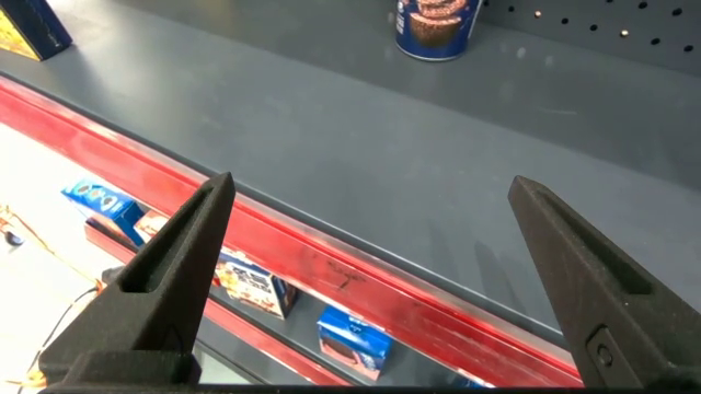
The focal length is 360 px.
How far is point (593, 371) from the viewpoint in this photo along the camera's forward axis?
0.265ft

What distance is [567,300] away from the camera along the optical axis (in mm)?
90

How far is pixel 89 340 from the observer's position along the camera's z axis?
0.208 feet
